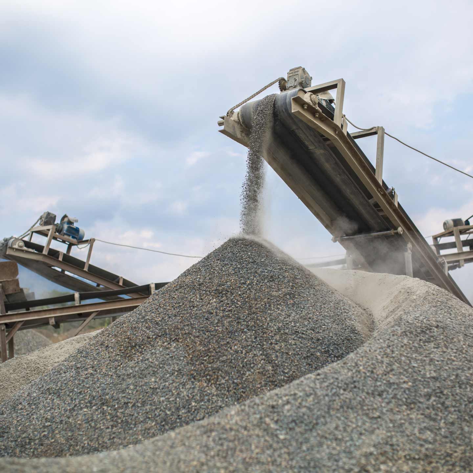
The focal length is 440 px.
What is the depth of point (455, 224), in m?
7.89
